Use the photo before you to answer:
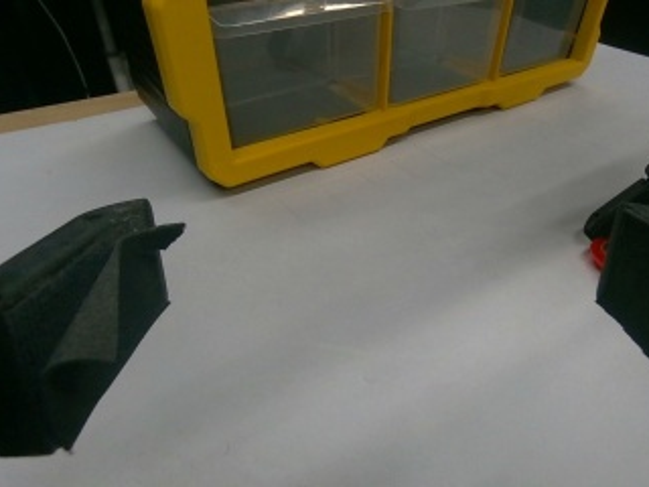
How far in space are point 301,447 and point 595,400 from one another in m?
0.12

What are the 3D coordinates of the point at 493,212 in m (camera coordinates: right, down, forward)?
(0.105, -0.019, 0.264)

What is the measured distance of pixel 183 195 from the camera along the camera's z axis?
28.2 cm

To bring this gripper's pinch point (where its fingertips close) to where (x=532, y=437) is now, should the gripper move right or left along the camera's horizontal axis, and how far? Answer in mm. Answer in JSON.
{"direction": "right", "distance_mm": 62}

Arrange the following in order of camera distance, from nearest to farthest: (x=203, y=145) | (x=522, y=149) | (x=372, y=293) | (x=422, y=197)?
(x=372, y=293) < (x=203, y=145) < (x=422, y=197) < (x=522, y=149)

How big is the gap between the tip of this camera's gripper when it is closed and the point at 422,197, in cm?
17.8

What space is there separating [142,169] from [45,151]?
0.263 feet

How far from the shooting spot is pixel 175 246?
244 mm

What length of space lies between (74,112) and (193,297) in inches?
10.14

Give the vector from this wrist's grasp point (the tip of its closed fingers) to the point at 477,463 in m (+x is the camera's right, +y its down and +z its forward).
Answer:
(0.039, 0.081, 0.041)

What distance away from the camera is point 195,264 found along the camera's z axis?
232 mm

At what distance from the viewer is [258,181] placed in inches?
11.56

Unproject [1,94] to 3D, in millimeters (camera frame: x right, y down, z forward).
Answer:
(-769, -356, 1113)

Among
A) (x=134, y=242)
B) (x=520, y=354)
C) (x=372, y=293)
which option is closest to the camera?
(x=134, y=242)

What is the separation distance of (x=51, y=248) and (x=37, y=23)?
1304 millimetres

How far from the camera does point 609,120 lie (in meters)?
0.37

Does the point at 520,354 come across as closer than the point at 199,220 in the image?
Yes

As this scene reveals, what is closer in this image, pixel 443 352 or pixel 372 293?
pixel 443 352

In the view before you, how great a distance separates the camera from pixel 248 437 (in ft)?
0.52

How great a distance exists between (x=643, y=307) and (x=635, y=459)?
0.366 feet

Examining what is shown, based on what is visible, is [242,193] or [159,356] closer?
[159,356]

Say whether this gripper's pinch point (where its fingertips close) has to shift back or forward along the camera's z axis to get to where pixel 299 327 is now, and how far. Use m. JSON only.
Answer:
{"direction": "forward", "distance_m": 0.091}

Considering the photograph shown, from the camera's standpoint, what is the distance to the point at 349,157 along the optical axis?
1.022 ft

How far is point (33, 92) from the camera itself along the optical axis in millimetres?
1151

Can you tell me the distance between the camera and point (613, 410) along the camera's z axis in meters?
0.16

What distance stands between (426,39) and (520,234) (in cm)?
15.7

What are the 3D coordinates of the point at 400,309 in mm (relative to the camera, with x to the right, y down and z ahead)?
(36, 31, 204)
